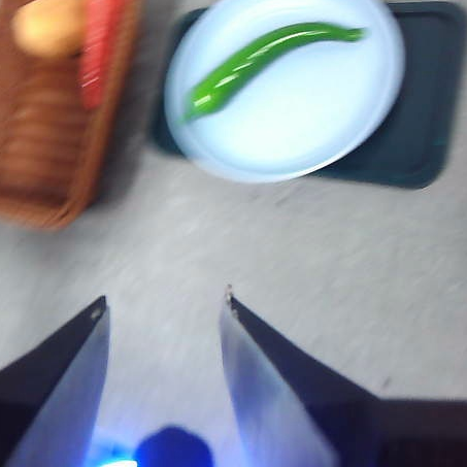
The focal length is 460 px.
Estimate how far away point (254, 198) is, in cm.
42.6
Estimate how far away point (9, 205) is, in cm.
47.7
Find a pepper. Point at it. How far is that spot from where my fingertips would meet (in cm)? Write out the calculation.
Where the fingertips would meet: pixel (165, 307), depth: about 13.4 cm
Pepper: pixel (209, 96), depth: about 42.9 cm
Forward = object depth - fingertip depth = 42.9 - 13.4 = 29.5 cm
Right of the fingertips: about 4.0 cm
Down from the fingertips: about -13.8 cm
Distance = sqrt(forward^2 + right^2 + down^2) = sqrt(29.5^2 + 4.0^2 + (-13.8)^2) = 32.8 cm
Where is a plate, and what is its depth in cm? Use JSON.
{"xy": [321, 98], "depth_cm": 41.2}
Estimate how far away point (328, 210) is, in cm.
39.6
